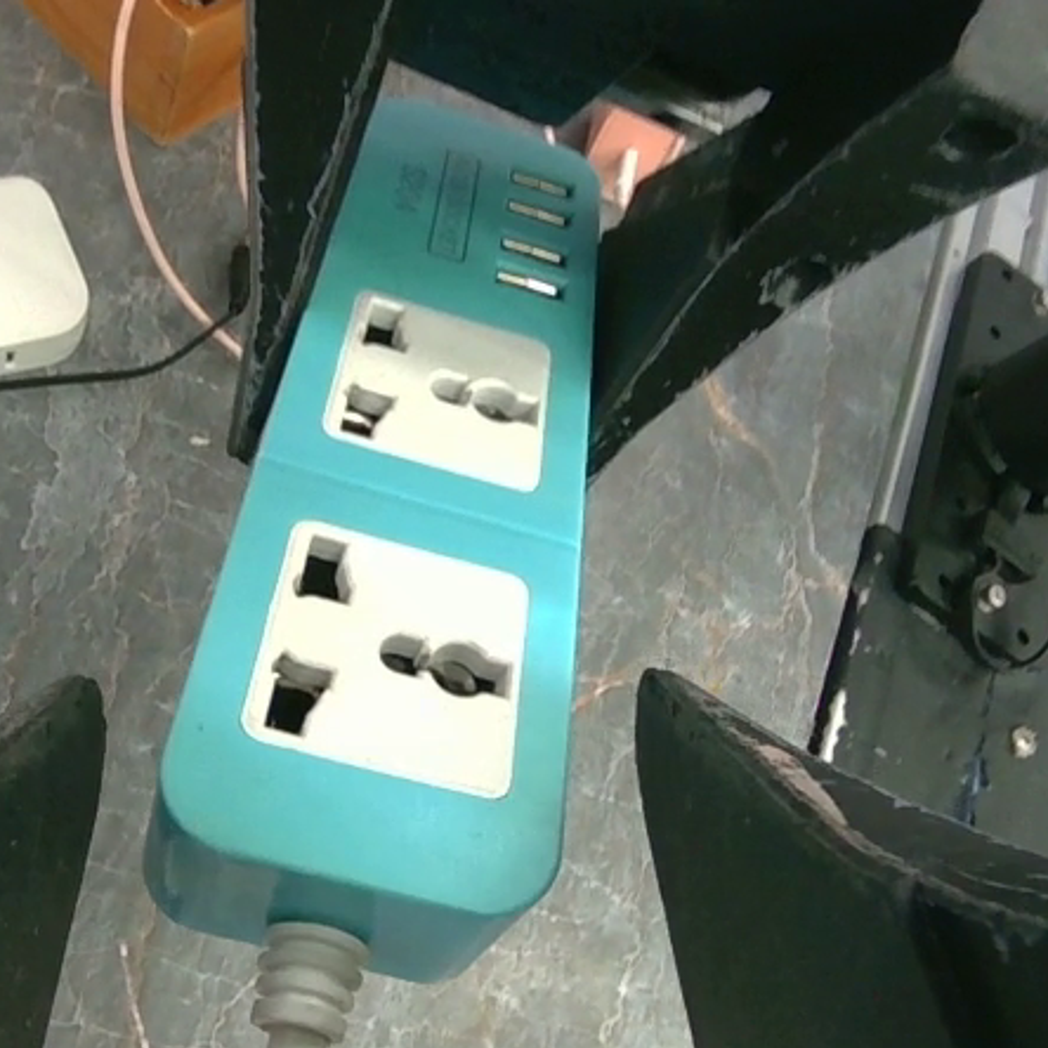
Which way should the wrist camera pan, right or left, to push the teal power strip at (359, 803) out of the image soonest?
Right.

If the teal power strip were pushed sideways toward the image's nearest edge, would it go right or left?
Left.

